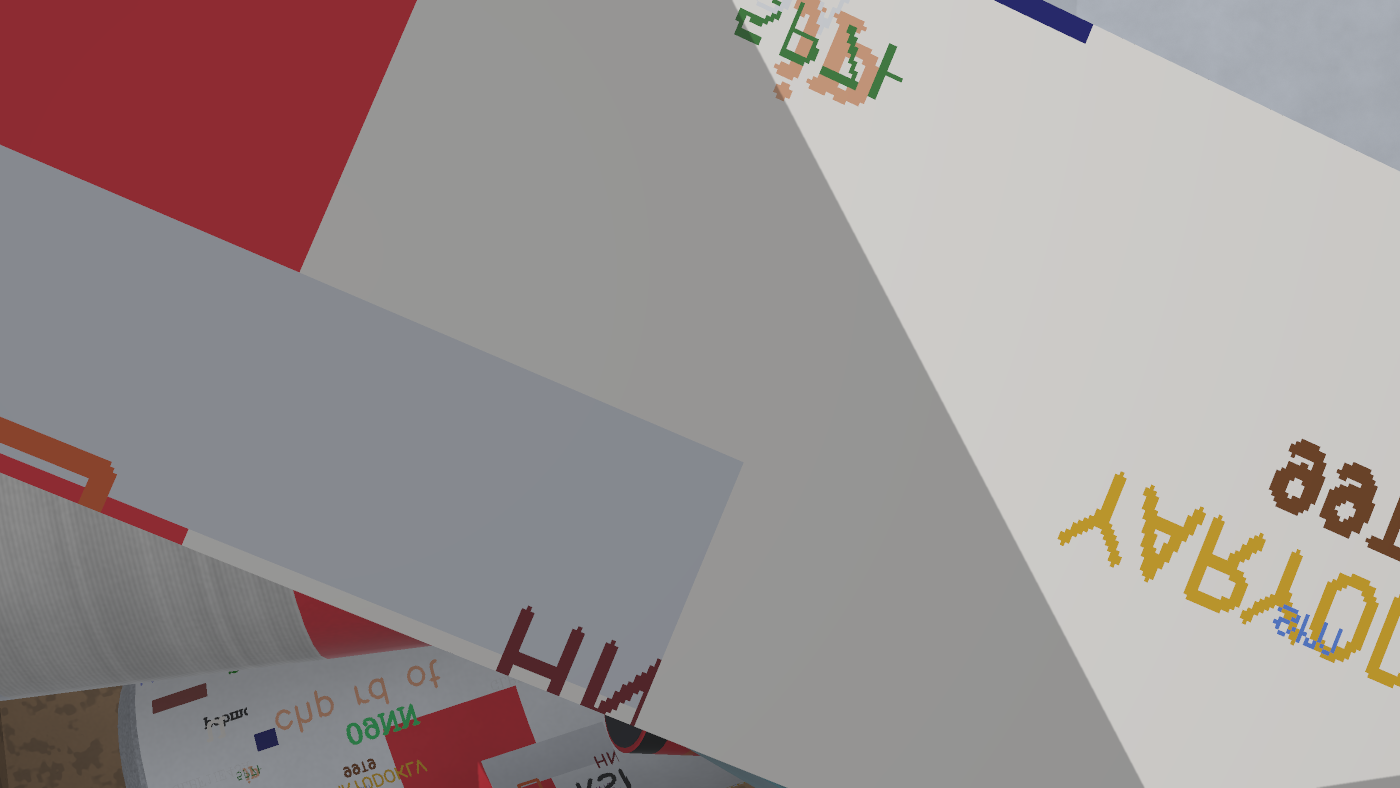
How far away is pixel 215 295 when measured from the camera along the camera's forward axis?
16.5 centimetres

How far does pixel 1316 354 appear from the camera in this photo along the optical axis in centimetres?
18.1

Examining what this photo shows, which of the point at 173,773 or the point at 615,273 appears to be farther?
the point at 173,773

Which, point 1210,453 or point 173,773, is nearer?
point 1210,453

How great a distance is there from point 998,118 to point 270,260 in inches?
2.24

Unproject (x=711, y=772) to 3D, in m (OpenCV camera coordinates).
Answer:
(0.002, 0.059, 0.354)

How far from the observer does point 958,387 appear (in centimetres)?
17.6

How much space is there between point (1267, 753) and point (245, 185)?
0.091 metres

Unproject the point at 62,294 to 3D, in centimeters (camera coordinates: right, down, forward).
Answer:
(-4.6, -0.7, 16.3)

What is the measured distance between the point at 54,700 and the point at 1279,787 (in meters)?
0.334

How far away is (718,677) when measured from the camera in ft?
0.565

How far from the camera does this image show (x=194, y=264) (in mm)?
165

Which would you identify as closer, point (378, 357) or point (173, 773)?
point (378, 357)

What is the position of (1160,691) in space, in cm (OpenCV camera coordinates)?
(3.6, 2.4, 17.9)

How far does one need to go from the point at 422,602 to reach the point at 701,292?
3.1 centimetres

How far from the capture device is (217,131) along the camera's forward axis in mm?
165

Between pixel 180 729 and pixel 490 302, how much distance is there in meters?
0.203

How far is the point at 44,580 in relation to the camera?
294 millimetres

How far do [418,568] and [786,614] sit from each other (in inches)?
1.11

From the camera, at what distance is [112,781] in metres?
0.467

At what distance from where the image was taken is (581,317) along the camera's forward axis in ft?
0.558
